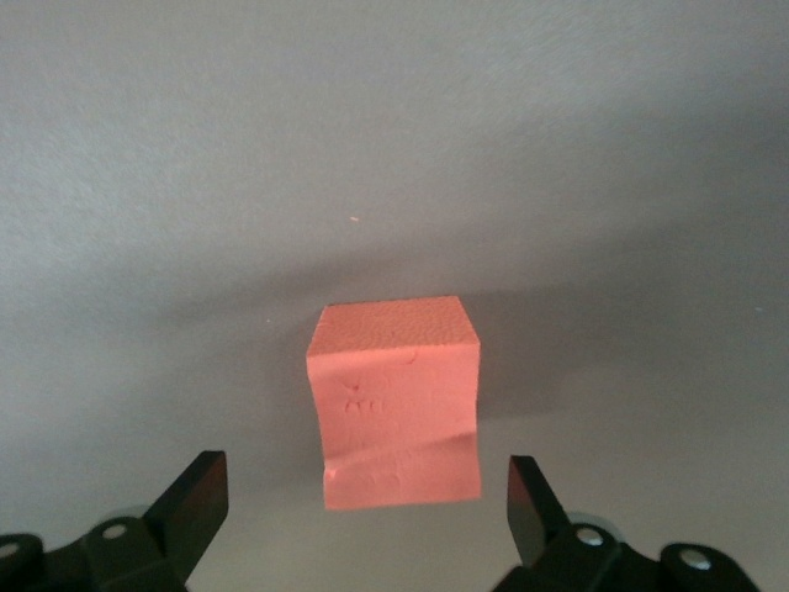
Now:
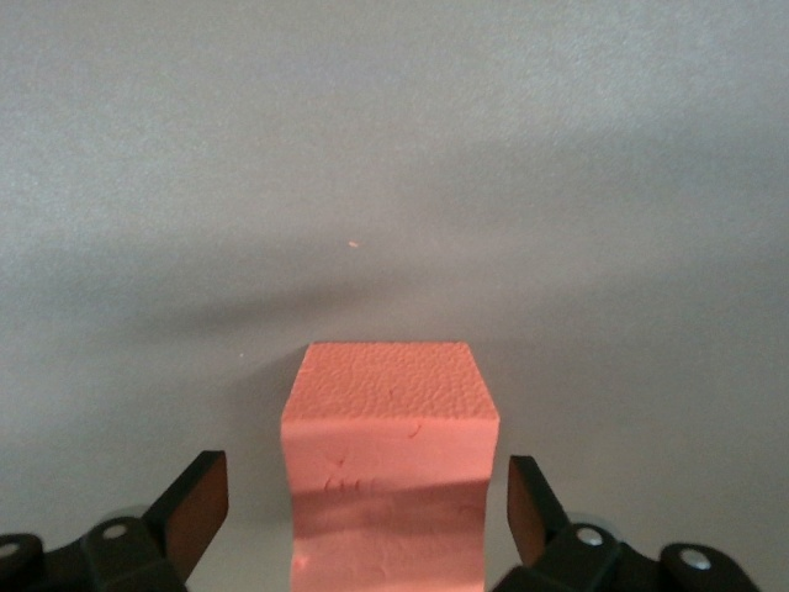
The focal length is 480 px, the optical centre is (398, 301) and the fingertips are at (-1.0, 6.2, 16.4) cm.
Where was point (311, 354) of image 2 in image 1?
[326, 313]
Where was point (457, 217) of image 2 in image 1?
[441, 189]
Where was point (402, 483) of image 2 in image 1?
[406, 400]
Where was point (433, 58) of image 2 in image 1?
[408, 56]
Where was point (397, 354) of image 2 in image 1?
[398, 307]
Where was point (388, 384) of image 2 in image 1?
[391, 327]
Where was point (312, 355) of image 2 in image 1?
[327, 313]
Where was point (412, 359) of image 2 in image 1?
[410, 310]
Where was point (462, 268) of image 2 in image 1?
[449, 232]
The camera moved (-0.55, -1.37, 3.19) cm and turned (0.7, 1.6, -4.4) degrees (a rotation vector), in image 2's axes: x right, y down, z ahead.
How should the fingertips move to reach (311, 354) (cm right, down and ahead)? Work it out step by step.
Match in image 1: (326, 313)
Lens distortion: small
Corrected for the turn = (326, 313) rotated by (-0.7, -1.6, 4.4) degrees = (311, 313)
Shift in y = 313 - 354 = -41 px
Pixels from centre = 313 - 301 = 12 px
Depth = (focal length * move down - pixels from centre * move ahead) / shift = (480 * (-1.37) - 12 * 3.19) / (-41) = (-657.6 - 38.28) / (-41) = -695.88 / (-41) = 17.0 cm
Right of the camera = (x - centre x) * depth / focal length = (311 - 398) * 17.0 / 480 = -3.1 cm
Down from the camera = (y - centre y) * depth / focal length = (354 - 301) * 17.0 / 480 = 1.9 cm
Offset = (right, down, depth) - fingertips = (-3.1, 1.9, 17.0) - (-1.0, 6.2, 16.4) = (-2.1, -4.3, 0.6) cm
Would closing now pinch that exact spot? no
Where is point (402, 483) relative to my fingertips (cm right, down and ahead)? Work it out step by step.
Match in image 1: (406, 400)
Lens distortion: small
Corrected for the turn = (406, 400) rotated by (-0.7, -1.6, 4.4) degrees = (385, 406)
Shift in y = 406 - 483 = -77 px
Pixels from centre = 406 - 301 = 105 px
Depth = (focal length * move down - pixels from centre * move ahead) / shift = (480 * (-1.37) - 105 * 3.19) / (-77) = (-657.6 - 334.95) / (-77) = -992.55 / (-77) = 12.9 cm
Right of the camera = (x - centre x) * depth / focal length = (402 - 398) * 12.9 / 480 = 0.1 cm
Down from the camera = (y - centre y) * depth / focal length = (483 - 301) * 12.9 / 480 = 4.9 cm
Offset = (right, down, depth) - fingertips = (0.1, 4.9, 12.9) - (-1.0, 6.2, 16.4) = (1.1, -1.3, -3.5) cm
Would closing now pinch that exact spot? maybe
